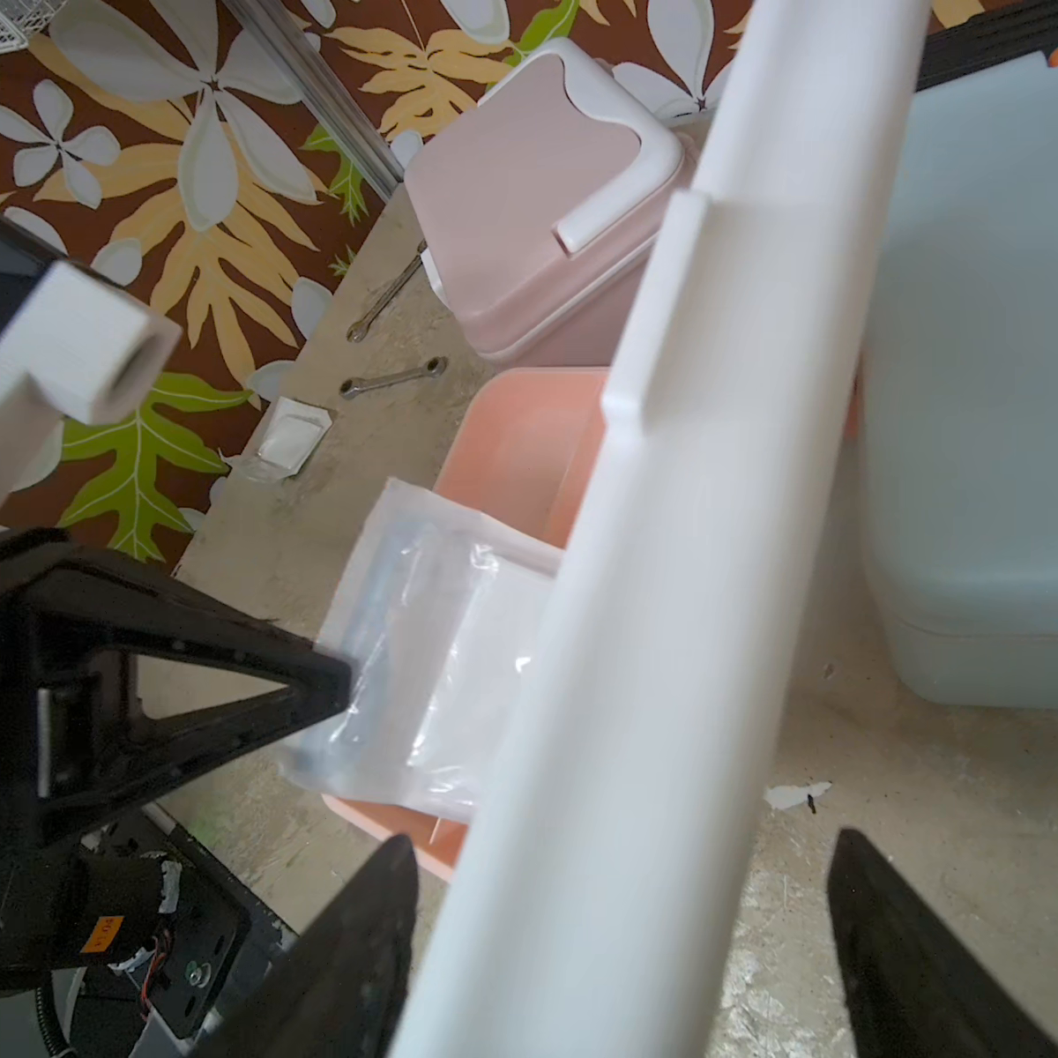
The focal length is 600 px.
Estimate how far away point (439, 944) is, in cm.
5.7
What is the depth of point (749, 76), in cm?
8.6
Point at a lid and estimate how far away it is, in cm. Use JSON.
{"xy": [542, 182], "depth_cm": 34.5}
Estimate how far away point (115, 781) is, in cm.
16.2
